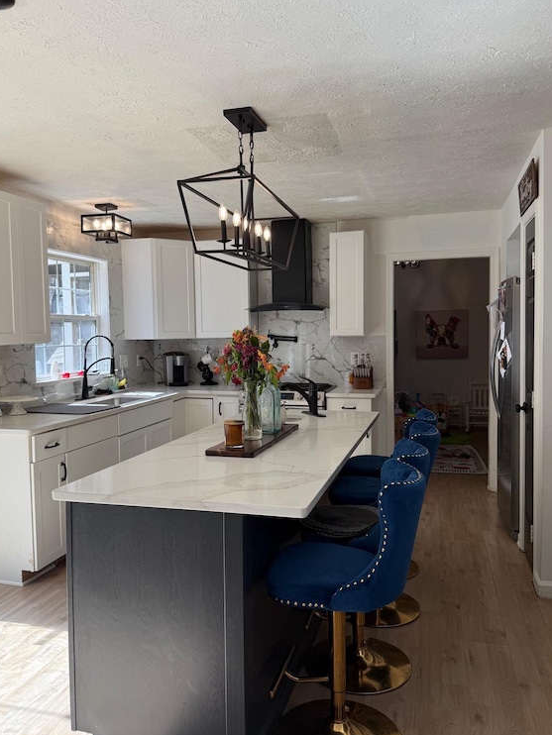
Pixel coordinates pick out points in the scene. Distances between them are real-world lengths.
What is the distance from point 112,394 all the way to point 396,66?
3.54m

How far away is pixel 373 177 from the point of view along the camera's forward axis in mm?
3982

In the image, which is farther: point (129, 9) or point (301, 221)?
point (301, 221)

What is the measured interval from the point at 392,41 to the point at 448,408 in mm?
6764

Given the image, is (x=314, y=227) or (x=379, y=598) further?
(x=314, y=227)

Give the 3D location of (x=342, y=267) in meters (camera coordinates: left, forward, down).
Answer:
(-0.59, 5.27, -0.88)

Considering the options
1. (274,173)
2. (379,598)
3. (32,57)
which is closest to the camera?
(379,598)

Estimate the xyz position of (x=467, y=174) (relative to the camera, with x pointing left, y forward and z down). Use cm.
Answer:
(-127, 395, -128)

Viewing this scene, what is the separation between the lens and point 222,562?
1.84 m

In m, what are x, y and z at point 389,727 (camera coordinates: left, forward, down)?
(-0.40, 2.11, 1.27)

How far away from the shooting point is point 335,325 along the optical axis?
5366mm

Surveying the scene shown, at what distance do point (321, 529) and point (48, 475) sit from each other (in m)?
1.86

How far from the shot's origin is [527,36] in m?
2.09

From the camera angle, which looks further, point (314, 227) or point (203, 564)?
point (314, 227)

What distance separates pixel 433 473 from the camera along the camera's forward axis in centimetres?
583

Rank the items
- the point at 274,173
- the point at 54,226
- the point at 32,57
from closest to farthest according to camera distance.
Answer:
the point at 32,57, the point at 274,173, the point at 54,226

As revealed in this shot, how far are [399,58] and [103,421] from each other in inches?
113

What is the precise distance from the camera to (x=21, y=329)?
3.68 meters

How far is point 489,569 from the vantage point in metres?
3.53

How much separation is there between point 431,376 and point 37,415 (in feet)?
20.1

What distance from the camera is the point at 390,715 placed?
2.21 metres

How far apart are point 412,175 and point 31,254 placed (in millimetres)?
2551

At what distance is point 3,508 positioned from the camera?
11.1 feet
